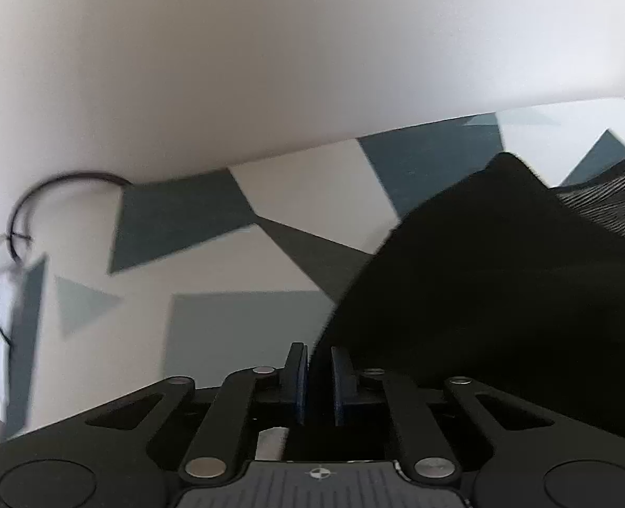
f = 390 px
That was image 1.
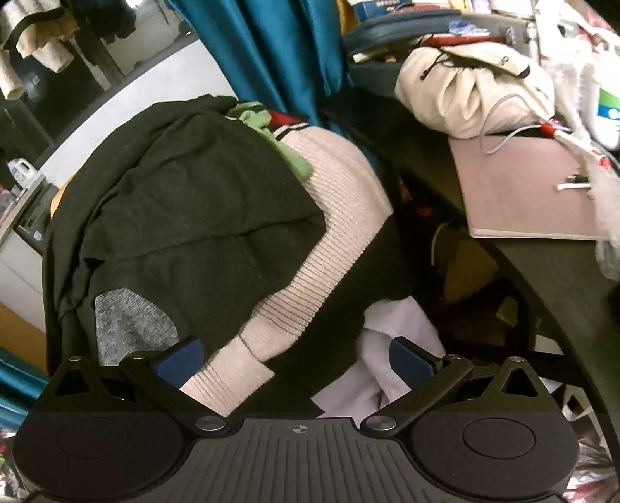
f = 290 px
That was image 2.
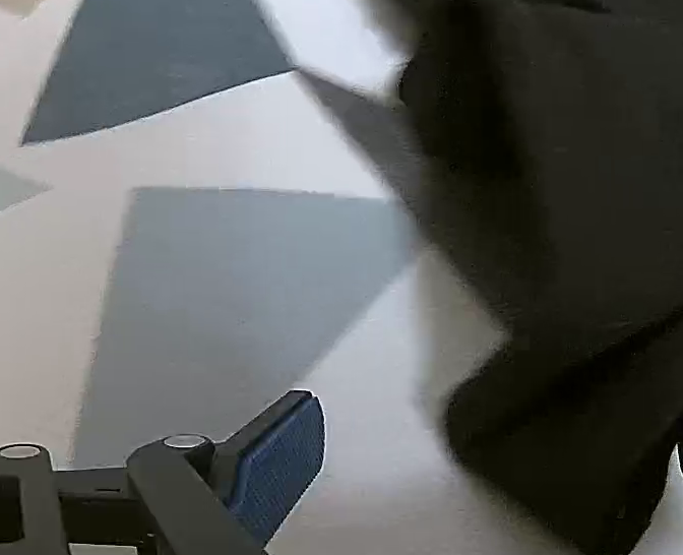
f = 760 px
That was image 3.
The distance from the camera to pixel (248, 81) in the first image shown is 0.241 m.
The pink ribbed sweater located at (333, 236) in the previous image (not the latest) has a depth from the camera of 0.255 m.
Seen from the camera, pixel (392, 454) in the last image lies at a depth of 0.186 m.
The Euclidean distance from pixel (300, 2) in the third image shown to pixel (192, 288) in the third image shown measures 0.130 m.
